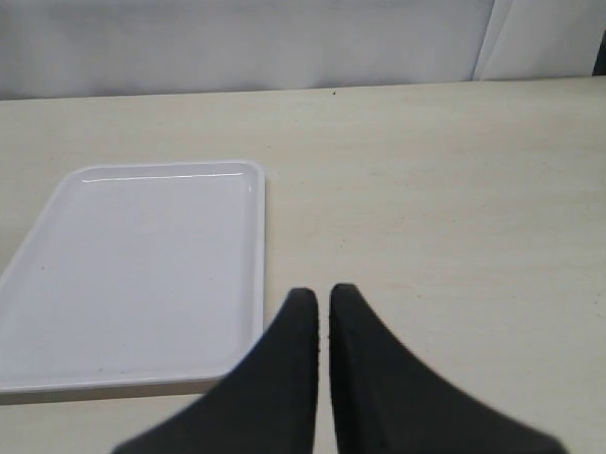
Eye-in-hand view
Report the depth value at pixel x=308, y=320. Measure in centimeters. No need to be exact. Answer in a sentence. Looking through the camera, pixel x=308, y=320 is about 10 cm away.
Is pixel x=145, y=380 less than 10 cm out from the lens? No.
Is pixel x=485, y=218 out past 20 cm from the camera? Yes.
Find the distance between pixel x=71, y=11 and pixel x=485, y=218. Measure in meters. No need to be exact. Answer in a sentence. A straight line from pixel x=71, y=11 to pixel x=485, y=218 would be 0.54 m long.
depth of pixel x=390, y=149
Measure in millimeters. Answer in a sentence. Measured from the camera, pixel x=390, y=149 is 521 mm away.
